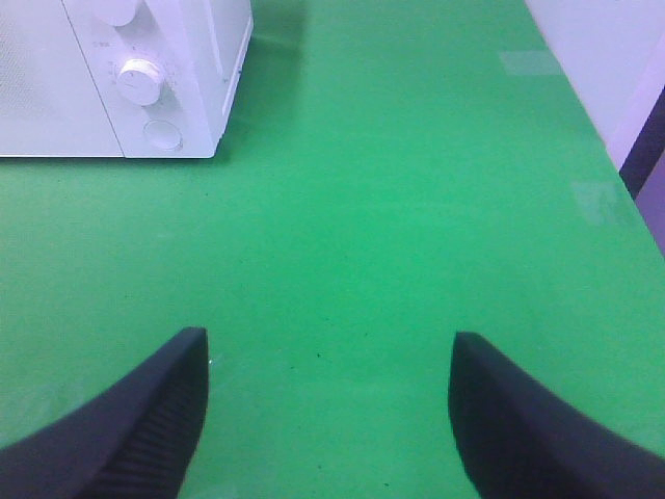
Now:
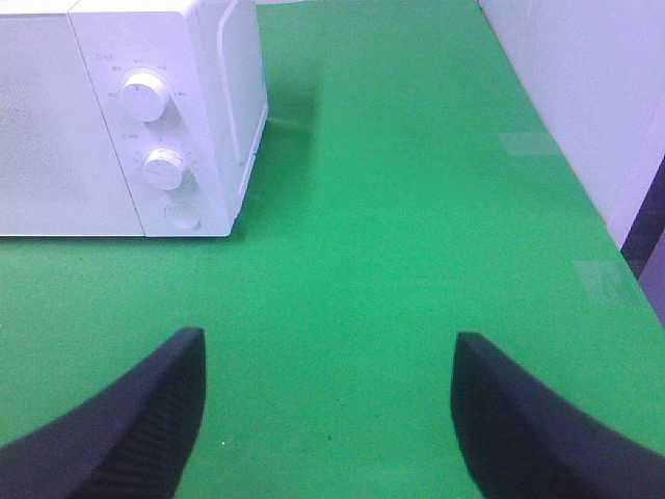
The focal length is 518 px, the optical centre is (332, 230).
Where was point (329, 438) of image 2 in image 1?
[319, 356]
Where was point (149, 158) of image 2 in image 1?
[122, 69]
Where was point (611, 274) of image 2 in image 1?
[608, 196]
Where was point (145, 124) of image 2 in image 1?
[117, 29]
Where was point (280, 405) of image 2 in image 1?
[268, 326]
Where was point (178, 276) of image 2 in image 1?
[161, 198]
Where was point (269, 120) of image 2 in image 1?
[254, 36]
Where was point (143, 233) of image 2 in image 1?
[122, 154]
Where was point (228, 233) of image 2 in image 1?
[212, 154]
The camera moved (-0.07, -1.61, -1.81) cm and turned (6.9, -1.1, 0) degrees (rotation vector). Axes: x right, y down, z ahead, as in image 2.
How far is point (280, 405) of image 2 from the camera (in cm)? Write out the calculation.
Match in image 1: (268, 326)
Lens distortion: small
With the camera's turn undone = (268, 326) rotated by (-6.9, 1.1, 0) degrees = (276, 392)
Parallax in y = 392 − 405 = -13 px
Pixels from centre = 392 − 230 = 162 px
Depth = (focal length × move down − pixels from centre × move ahead) ÷ parallax = (518 × (-1.61) − 162 × (-1.81)) ÷ (-13) = (-833.98 − (-293.22)) ÷ (-13) = -540.76 ÷ (-13) = 41.6 cm
